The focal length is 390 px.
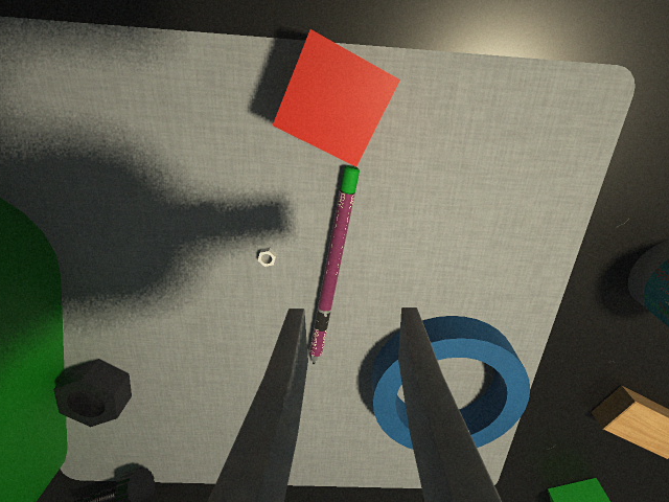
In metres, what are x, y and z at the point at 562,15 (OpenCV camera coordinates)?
(0.111, -0.114, 0.182)

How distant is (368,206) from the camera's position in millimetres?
227

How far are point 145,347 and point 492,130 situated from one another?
26.3cm

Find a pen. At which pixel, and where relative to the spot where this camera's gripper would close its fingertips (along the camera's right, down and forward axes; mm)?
(333, 258), offset (-6, -22, 109)

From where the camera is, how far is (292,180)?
8.75 inches

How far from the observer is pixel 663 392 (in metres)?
0.28

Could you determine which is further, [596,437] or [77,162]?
[596,437]

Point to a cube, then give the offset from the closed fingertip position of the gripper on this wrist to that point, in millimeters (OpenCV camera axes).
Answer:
(335,99), offset (-6, -91, 41)

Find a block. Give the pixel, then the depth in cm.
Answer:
(644, 423), 27.5 cm

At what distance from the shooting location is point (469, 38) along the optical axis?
188 millimetres

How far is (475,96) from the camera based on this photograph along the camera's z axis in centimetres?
19.9

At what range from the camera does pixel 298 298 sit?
25.6cm

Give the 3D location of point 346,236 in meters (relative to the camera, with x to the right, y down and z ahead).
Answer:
(0.008, -0.009, 0.236)

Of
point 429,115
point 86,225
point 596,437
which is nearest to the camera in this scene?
point 429,115

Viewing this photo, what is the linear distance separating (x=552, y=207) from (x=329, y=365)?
0.18 meters

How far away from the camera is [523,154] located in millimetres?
211

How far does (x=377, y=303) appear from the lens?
25.6cm

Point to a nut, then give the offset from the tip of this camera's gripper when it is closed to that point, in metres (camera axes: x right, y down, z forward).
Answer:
(264,260), offset (-0.048, -0.021, 0.119)

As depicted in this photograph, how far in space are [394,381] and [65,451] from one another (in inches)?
10.70

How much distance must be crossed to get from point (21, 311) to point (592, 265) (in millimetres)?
339

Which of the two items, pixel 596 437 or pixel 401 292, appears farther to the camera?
pixel 596 437
